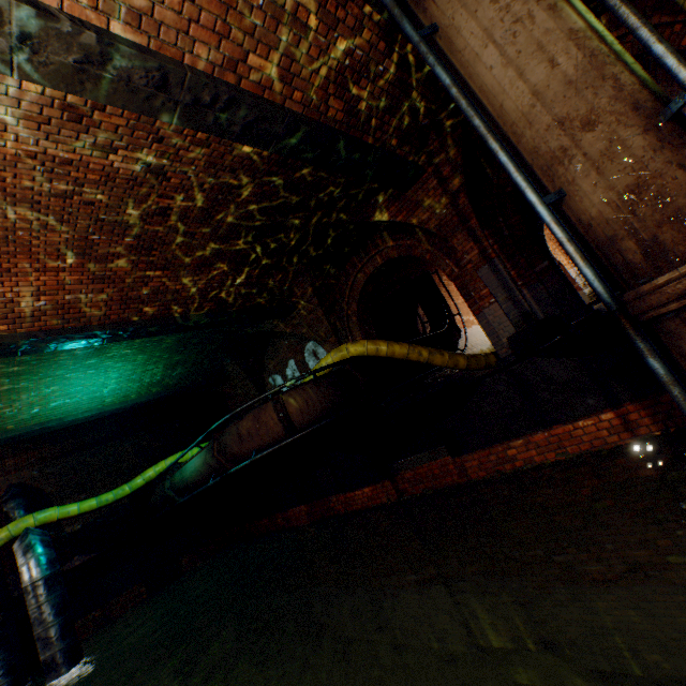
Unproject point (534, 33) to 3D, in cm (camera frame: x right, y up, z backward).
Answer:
(158, 256, -284)

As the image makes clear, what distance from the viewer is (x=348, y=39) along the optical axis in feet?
13.5

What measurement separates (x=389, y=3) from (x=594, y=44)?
2037mm

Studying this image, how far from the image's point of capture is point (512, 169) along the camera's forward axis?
9.91 feet

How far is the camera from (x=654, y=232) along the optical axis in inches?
100

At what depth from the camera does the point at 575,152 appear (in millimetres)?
2791

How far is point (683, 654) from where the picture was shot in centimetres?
446

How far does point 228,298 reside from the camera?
26.8 feet

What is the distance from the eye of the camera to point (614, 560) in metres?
4.79

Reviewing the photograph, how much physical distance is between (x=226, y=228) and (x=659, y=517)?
688 centimetres

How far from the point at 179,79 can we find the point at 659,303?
4611 millimetres

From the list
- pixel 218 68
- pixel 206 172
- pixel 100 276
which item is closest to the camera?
pixel 218 68

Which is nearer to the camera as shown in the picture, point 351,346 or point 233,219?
point 233,219

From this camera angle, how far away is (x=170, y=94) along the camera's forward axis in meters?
3.42

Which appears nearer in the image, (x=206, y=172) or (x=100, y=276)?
(x=206, y=172)

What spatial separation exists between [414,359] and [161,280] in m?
5.70

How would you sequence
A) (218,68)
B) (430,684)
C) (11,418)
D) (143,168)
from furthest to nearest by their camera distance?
(11,418), (430,684), (143,168), (218,68)

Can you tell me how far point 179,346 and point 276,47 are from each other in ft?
26.2

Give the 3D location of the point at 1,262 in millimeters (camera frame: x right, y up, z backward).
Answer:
(-4697, 1113, -4719)

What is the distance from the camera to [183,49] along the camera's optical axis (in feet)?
10.8

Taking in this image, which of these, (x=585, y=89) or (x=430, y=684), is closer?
(x=585, y=89)

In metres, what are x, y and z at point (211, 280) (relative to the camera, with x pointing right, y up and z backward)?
(-2.82, 1.35, -7.37)

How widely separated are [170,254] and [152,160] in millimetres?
2164
